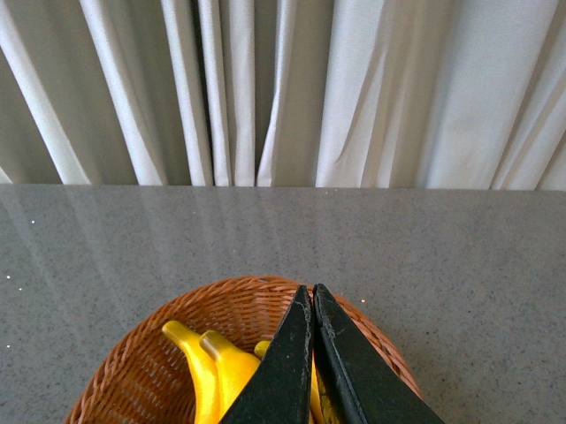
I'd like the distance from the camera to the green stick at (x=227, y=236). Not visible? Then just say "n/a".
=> n/a
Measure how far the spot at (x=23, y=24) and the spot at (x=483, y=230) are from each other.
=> ~70 cm.
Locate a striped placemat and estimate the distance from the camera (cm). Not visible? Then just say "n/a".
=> n/a
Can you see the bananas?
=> Yes.
